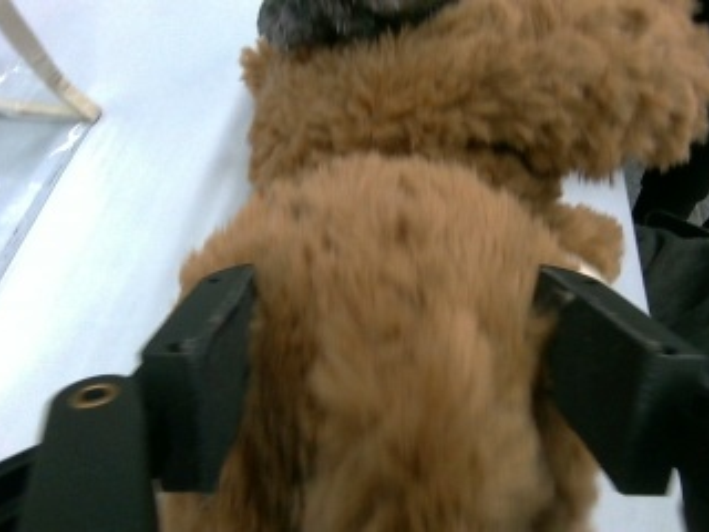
In this image, is the surface at (98, 242) over 30 cm away from the camera? Answer yes or no.
no

Distance, the surface at (439, 131) to the surface at (178, 364)? Report lengths in centimeters.
12.5 cm

how far is it the surface at (636, 468) to the surface at (98, 242)
Report lengths in centimeters.
24.7 cm

